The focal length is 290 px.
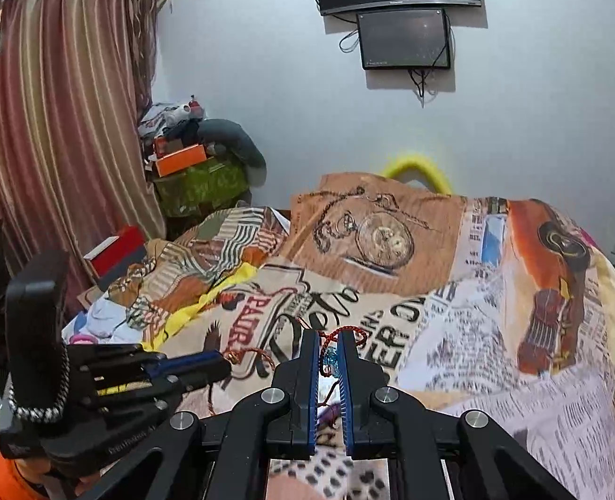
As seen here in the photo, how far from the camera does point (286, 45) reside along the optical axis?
1.276m

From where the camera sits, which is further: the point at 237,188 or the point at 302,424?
the point at 237,188

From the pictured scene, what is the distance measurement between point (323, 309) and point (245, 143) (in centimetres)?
139.8

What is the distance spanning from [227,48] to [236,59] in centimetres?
11.2

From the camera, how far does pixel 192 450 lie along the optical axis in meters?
0.056

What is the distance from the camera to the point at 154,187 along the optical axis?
1.654 meters

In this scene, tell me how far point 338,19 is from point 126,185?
1527 millimetres

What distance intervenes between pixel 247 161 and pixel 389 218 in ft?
4.208

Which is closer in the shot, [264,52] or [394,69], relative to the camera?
[394,69]

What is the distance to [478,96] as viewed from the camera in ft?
3.224

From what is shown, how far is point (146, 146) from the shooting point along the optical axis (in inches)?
61.11

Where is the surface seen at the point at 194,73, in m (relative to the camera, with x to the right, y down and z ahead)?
(-0.784, -1.225, 1.626)

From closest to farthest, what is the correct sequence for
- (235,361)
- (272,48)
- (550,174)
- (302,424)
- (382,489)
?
1. (302,424)
2. (382,489)
3. (235,361)
4. (550,174)
5. (272,48)

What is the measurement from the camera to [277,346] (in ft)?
1.211

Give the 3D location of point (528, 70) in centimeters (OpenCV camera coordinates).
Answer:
(91.9, -79.3, 78.5)

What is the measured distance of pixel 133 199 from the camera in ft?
5.218

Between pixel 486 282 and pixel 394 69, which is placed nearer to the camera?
pixel 486 282

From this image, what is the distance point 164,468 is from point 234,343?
351 millimetres

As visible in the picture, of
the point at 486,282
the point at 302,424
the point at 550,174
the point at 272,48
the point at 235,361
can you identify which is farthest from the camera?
the point at 272,48

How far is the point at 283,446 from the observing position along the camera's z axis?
0.063m

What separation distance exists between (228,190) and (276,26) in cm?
102.5

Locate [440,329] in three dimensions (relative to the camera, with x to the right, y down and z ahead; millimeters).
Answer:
(180, 106, 354)

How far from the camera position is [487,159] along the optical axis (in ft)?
3.654
